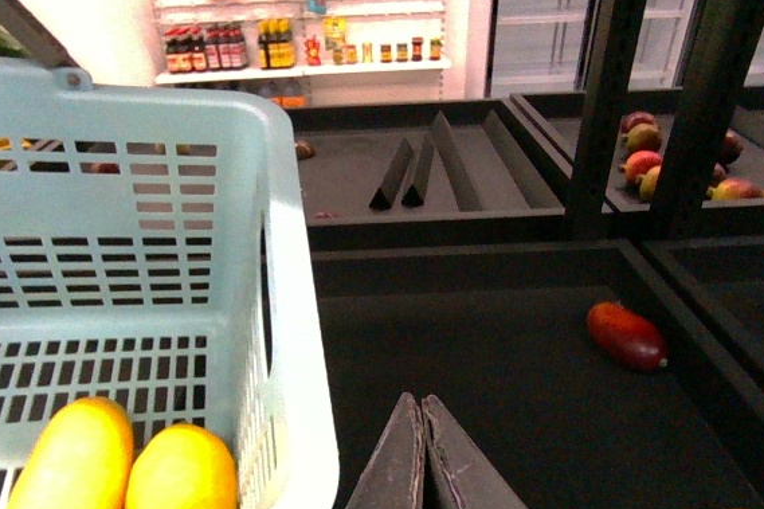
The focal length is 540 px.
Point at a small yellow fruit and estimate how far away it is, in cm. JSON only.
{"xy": [181, 492], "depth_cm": 29.2}
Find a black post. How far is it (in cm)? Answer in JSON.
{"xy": [618, 19], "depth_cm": 67.3}
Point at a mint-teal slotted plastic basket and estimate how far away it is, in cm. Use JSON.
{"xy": [108, 234], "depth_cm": 37.4}
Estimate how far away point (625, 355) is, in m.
0.68
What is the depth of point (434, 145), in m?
1.38
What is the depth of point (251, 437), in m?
0.30
